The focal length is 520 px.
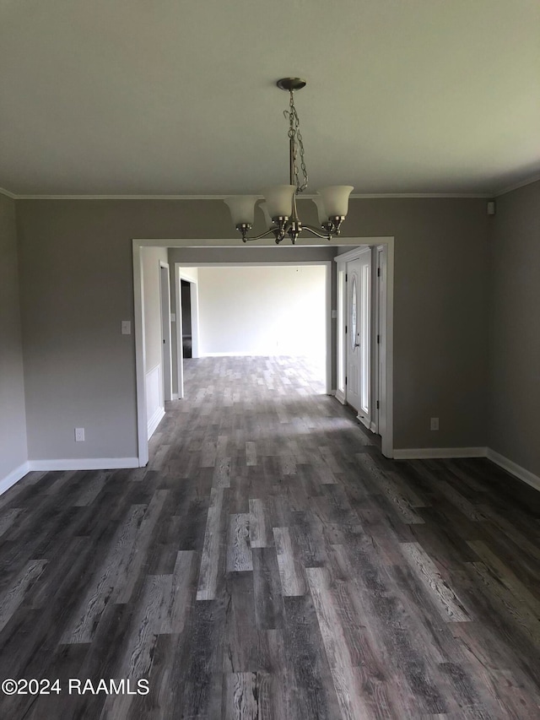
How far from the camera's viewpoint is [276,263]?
7.62 m

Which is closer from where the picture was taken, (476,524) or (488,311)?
(476,524)

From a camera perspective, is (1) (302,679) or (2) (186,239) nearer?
(1) (302,679)

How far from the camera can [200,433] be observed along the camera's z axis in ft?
19.7

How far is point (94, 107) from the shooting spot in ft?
8.11

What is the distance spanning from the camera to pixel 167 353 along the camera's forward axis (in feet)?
25.0

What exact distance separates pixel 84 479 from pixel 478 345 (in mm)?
3731

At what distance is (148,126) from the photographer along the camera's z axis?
2.73 m

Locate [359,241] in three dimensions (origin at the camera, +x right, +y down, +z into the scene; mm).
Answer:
(808, -1062, 4703)

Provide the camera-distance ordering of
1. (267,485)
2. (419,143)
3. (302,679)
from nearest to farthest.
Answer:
(302,679) < (419,143) < (267,485)

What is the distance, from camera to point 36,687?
2074 mm

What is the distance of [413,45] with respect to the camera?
1923mm

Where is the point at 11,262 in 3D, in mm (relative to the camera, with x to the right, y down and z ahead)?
(-2186, -820, 4422)

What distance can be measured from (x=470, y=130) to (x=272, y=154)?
3.83 ft

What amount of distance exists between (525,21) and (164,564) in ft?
9.93

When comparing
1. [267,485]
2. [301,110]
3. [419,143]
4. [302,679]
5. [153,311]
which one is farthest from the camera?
[153,311]

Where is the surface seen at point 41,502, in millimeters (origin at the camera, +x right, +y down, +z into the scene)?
(-1739, 1087, 3986)

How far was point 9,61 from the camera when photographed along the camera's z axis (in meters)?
2.00

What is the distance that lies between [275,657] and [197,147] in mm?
2726

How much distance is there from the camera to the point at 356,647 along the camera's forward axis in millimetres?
2277

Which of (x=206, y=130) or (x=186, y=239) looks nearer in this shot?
(x=206, y=130)

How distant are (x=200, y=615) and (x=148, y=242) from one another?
3181mm

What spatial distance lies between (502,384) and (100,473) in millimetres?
3658
